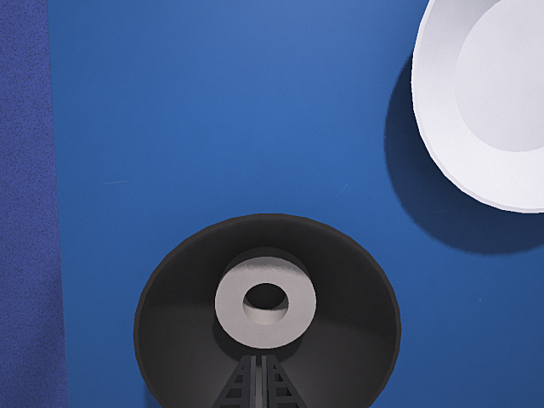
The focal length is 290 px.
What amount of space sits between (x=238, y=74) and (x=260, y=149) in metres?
0.05

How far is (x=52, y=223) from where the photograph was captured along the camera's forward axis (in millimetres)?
1110

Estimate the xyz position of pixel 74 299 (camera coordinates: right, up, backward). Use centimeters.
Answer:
(-15.3, -7.4, -22.3)

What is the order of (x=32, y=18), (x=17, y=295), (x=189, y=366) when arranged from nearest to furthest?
(x=189, y=366)
(x=32, y=18)
(x=17, y=295)

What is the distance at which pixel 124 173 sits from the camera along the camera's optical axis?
20.5 cm

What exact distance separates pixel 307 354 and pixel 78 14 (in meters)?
0.29

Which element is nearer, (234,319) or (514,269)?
(234,319)

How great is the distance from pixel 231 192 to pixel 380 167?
10.9 cm

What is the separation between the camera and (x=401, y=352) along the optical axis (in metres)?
0.24

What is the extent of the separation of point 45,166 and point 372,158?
1.25 metres

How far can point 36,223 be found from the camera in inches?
43.61

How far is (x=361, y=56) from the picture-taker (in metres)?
0.19

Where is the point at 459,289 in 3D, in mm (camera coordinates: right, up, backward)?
(150, -68, -231)

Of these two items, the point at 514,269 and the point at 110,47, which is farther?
the point at 514,269

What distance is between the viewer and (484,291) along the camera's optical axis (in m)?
0.23

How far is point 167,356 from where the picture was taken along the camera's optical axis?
200 millimetres

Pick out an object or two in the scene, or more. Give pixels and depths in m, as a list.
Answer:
- bowl (314, 362): 0.225 m
- plate (484, 98): 0.197 m

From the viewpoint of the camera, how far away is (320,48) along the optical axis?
19.2 centimetres
